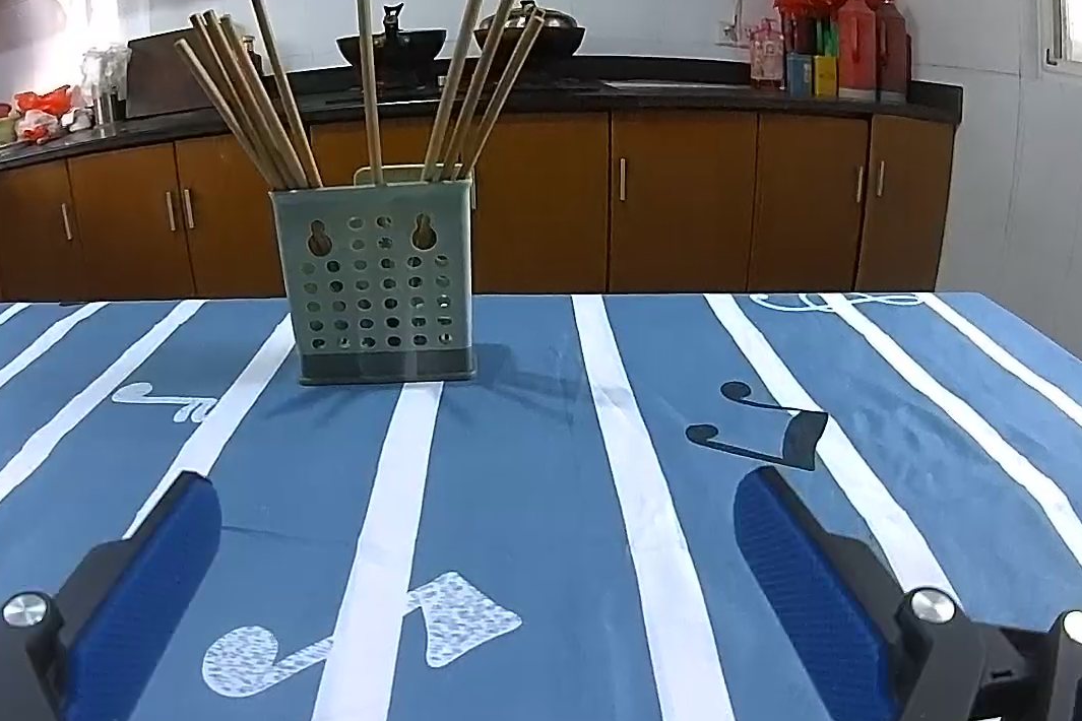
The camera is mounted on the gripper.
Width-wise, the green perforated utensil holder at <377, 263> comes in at 12.8 centimeters.
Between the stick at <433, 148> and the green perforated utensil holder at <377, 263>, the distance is 8.7 centimeters.
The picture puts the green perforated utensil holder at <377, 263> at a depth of 41.2 centimeters.
